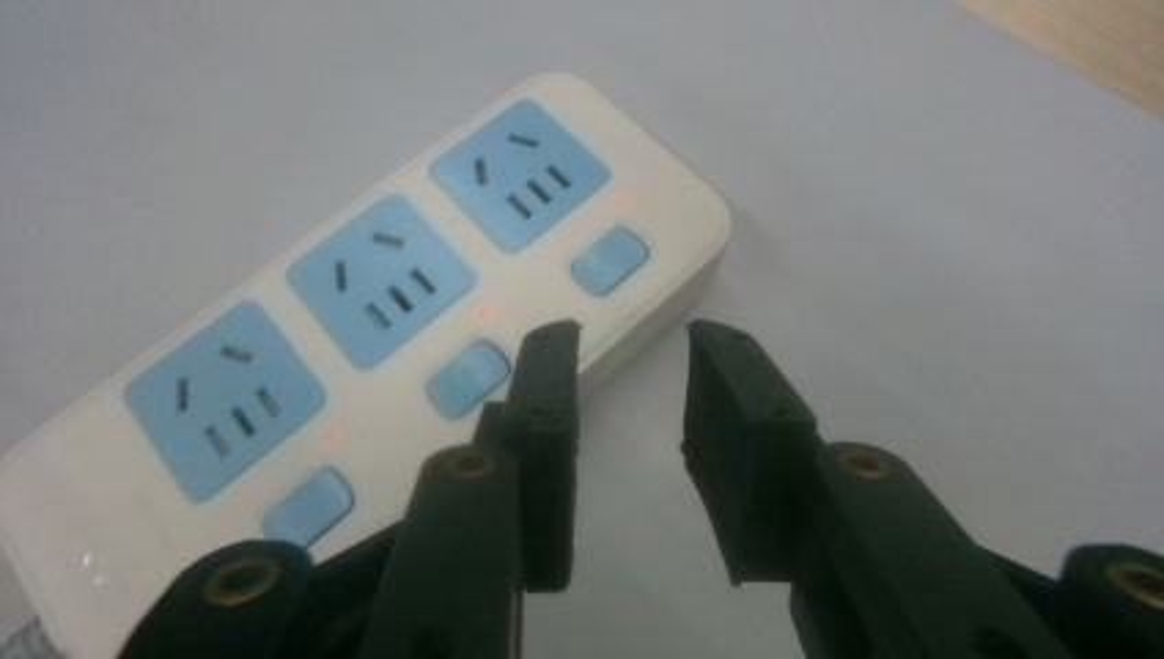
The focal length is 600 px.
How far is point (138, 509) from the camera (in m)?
0.122
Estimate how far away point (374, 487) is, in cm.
12.3
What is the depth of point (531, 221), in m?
0.143
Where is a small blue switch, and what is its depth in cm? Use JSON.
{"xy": [473, 372], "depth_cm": 13.1}
